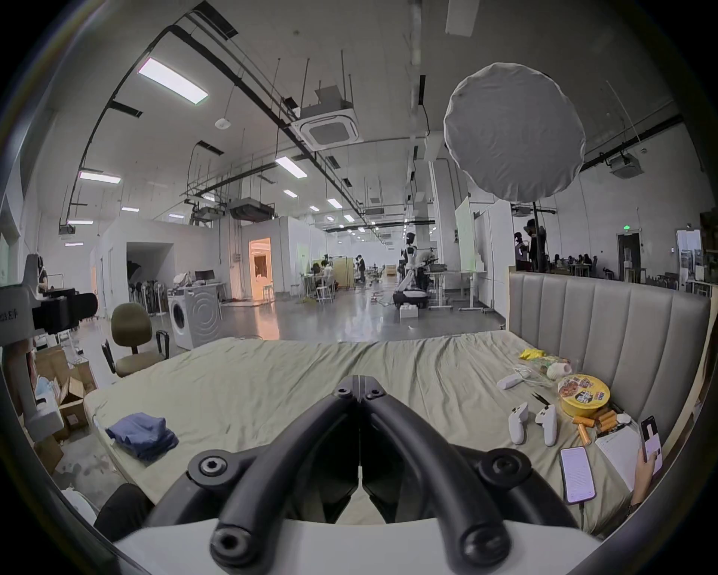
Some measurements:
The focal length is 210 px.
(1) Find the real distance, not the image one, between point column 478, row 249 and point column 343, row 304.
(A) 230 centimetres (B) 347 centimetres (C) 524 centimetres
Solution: B
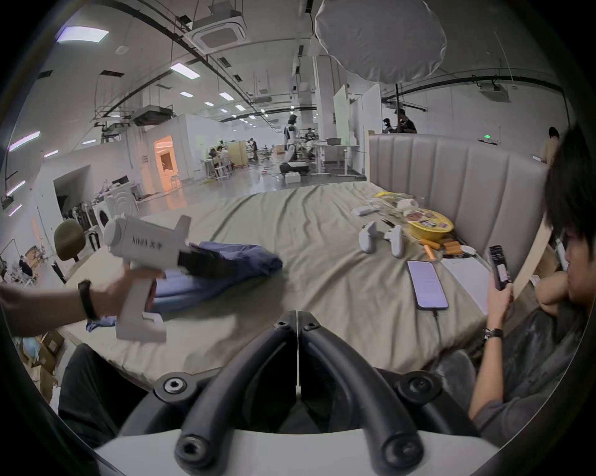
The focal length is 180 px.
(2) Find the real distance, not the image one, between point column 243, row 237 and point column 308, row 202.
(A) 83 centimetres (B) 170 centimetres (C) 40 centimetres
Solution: C
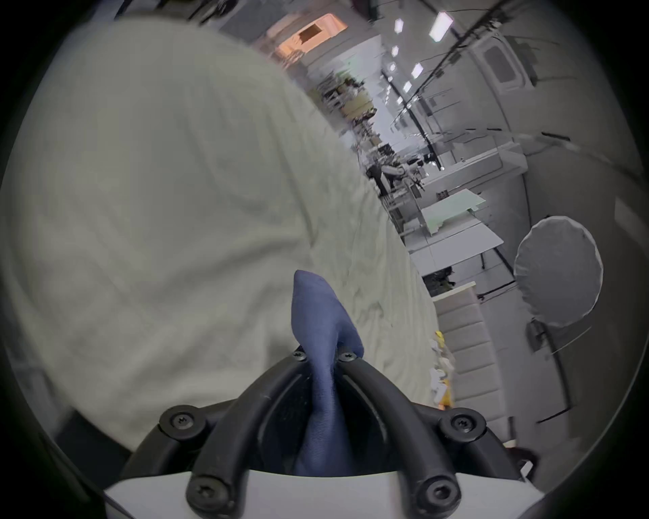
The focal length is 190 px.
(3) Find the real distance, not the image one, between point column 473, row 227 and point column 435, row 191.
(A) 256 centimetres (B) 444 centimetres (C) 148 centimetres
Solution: A
